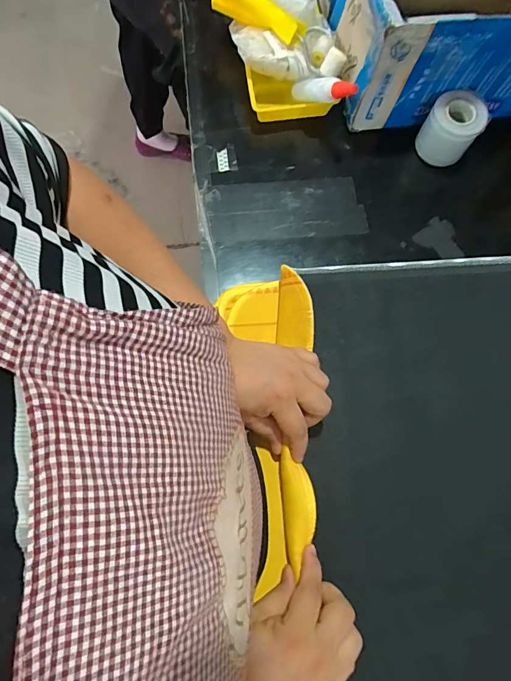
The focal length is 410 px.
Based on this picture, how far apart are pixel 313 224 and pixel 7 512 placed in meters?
0.479

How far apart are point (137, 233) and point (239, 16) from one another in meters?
0.409

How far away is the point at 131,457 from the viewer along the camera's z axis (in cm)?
17.8

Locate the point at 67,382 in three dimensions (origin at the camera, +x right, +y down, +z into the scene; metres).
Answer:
(-0.076, 0.017, 0.166)

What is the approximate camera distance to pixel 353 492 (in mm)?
457

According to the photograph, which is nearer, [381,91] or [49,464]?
[49,464]

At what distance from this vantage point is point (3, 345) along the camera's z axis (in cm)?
14.8

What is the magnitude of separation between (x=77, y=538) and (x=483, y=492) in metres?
0.447

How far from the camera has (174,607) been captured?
7.05 inches

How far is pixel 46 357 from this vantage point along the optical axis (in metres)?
0.160

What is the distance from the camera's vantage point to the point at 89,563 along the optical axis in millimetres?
154

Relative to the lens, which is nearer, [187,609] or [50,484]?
[50,484]

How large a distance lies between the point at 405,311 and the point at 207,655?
38.8cm

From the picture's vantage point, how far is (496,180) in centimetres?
58.3

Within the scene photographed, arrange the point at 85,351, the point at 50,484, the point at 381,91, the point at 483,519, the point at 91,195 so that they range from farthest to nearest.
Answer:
1. the point at 381,91
2. the point at 483,519
3. the point at 91,195
4. the point at 85,351
5. the point at 50,484

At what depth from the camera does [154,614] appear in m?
0.171

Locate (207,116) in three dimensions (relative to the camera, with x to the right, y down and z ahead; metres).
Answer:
(-0.066, -0.310, 0.569)

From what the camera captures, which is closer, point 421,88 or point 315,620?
point 315,620

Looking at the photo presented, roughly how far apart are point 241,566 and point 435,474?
0.296 m

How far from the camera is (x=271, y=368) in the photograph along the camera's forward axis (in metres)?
0.382

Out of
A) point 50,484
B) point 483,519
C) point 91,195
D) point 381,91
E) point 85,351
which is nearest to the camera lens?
point 50,484

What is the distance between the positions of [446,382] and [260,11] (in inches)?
20.59

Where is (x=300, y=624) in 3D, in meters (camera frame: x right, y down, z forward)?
(0.036, 0.229, 0.331)
